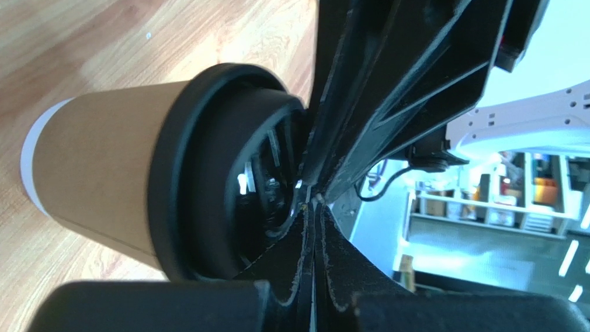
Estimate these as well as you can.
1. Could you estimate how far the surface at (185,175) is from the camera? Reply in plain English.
From the lens, the surface at (185,175) is about 117mm away.
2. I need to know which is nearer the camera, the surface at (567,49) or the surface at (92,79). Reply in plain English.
Of the surface at (567,49) and the surface at (92,79), the lower depth value goes to the surface at (92,79).
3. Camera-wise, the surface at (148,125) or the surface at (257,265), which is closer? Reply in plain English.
The nearer to the camera, of the surface at (148,125) and the surface at (257,265), is the surface at (257,265).
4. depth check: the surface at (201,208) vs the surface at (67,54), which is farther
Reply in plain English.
Depth comparison of the surface at (201,208) and the surface at (67,54): the farther is the surface at (67,54).
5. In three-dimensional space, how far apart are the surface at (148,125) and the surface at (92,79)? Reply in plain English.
The surface at (148,125) and the surface at (92,79) sit about 84mm from each other.
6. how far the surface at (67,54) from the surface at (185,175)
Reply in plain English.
distance from the surface at (67,54) to the surface at (185,175) is roughly 102mm
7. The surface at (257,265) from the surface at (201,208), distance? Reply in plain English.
The surface at (257,265) and the surface at (201,208) sit about 34mm from each other.
